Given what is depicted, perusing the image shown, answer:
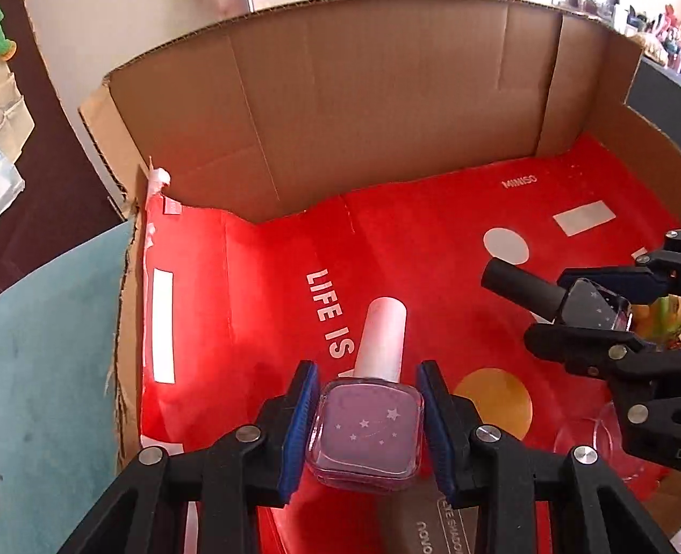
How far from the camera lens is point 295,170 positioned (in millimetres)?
200

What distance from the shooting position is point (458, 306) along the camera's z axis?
0.552 ft

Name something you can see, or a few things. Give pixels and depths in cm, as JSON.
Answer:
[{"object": "red box", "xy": [423, 120], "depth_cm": 19.4}, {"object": "purple bottle", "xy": [366, 435], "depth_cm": 8.8}]

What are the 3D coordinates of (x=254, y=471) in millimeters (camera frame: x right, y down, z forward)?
(-21, 46, 68)

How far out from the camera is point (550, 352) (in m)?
0.115

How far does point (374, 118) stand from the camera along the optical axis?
0.185 meters

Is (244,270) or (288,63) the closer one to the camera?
(288,63)

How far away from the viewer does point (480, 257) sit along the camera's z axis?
186 millimetres

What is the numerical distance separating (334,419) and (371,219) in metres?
0.141

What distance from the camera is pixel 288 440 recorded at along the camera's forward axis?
0.076 metres

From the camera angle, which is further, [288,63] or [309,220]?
[309,220]

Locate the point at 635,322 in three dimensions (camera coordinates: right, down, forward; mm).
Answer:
(171, 26, 135)

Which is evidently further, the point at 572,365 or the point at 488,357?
the point at 488,357

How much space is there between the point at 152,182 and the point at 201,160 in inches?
1.54

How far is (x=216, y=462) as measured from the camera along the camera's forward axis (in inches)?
2.54

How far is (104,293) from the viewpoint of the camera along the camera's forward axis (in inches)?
8.40

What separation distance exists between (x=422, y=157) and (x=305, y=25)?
124 millimetres

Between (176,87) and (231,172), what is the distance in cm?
6.4
